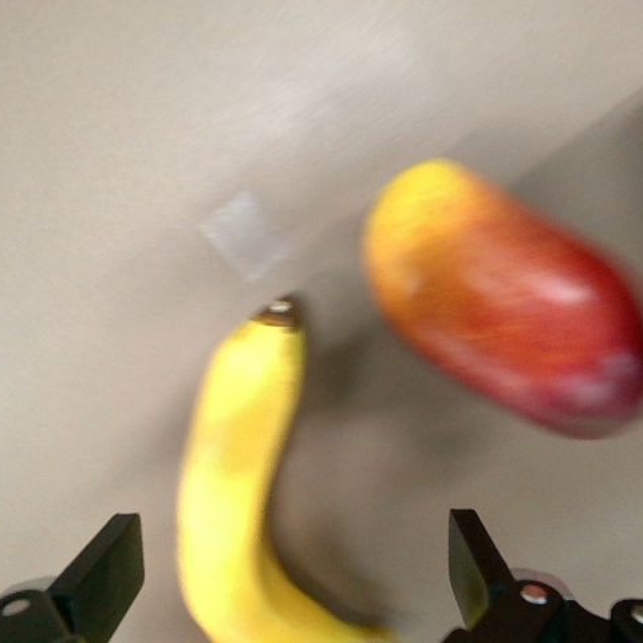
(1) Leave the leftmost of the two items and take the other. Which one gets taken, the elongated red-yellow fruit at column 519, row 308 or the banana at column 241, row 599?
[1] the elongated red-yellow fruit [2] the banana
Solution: 1
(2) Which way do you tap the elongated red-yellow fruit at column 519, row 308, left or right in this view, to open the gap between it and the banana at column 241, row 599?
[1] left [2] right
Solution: 2
